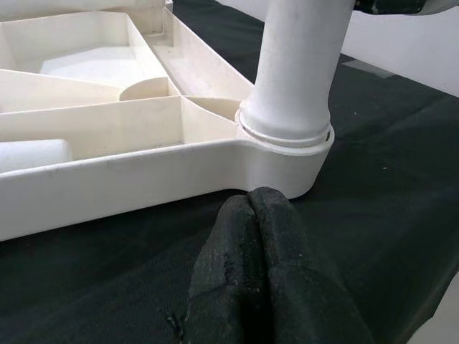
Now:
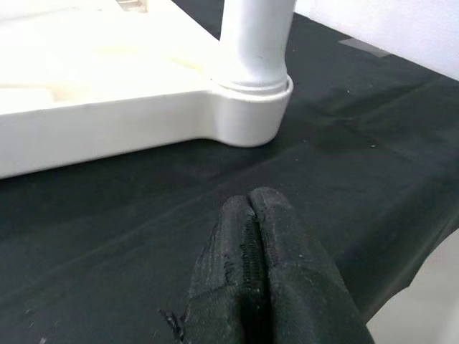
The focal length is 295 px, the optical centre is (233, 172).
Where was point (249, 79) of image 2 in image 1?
[289, 130]
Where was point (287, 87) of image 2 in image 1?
[328, 137]
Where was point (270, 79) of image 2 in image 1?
[309, 129]
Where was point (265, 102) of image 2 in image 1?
[306, 155]
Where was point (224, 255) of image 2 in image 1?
on the gripper
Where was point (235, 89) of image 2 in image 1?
[271, 141]
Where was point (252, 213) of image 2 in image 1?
on the gripper
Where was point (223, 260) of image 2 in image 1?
on the gripper
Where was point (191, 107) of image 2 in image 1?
[222, 159]
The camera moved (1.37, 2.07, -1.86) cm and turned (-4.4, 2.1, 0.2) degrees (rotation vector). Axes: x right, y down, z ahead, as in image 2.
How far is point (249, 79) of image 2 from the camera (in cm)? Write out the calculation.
Match in image 1: (289, 130)
Lens distortion: small
Corrected for the turn = (289, 130) rotated by (4.4, -2.1, -0.2) degrees = (278, 107)
Parallax in x = 278 - 249 = 29 px
Pixels from centre = 278 - 233 = 45 px
Depth = (focal length * move right - pixels from centre * move ahead) / parallax = (295 * 1.37 - 45 * (-1.86)) / 29 = (404.15 - (-83.7)) / 29 = 487.85 / 29 = 16.8 cm
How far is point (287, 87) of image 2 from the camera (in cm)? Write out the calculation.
Match in image 1: (328, 137)
Lens distortion: small
Corrected for the turn = (328, 137) rotated by (4.4, -2.1, -0.2) degrees = (317, 114)
Parallax in x = 317 - 287 = 30 px
Pixels from centre = 317 - 233 = 84 px
Depth = (focal length * move right - pixels from centre * move ahead) / parallax = (295 * 1.37 - 84 * (-1.86)) / 30 = (404.15 - (-156.24)) / 30 = 560.39 / 30 = 18.7 cm
